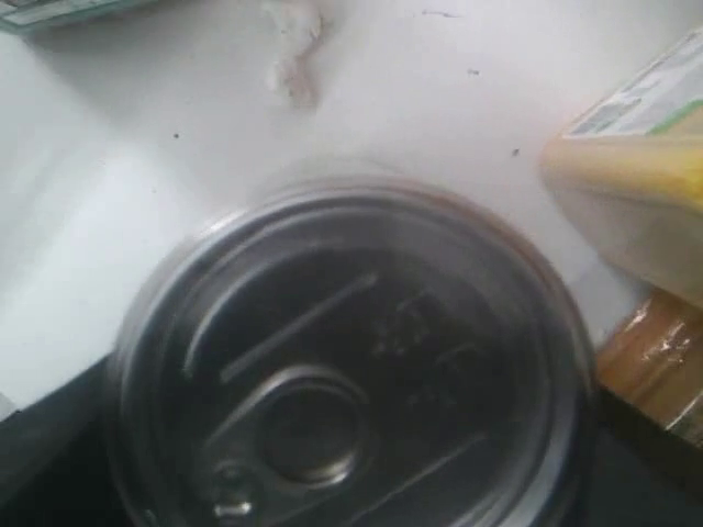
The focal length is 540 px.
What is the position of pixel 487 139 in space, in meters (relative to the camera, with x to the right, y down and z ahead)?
(0.055, -0.040, 0.217)

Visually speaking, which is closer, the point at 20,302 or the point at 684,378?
the point at 684,378

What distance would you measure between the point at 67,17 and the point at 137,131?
5.1 centimetres

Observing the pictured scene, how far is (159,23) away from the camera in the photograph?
0.22m

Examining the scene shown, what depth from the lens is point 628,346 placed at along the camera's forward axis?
20.8 centimetres

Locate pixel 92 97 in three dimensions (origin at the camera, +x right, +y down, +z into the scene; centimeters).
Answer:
(-10.6, -5.9, 22.6)

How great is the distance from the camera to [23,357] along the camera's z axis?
24.9 cm

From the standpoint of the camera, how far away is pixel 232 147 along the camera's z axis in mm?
225

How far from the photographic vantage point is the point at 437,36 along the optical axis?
0.21 metres

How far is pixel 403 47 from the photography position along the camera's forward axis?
0.699 ft

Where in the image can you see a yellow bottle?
[637, 187]

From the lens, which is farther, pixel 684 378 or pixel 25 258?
pixel 25 258

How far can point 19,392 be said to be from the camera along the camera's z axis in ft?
0.82

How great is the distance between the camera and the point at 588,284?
0.22 meters

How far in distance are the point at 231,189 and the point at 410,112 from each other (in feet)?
0.26

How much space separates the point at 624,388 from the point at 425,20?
158mm

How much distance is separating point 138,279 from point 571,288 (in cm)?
18.3
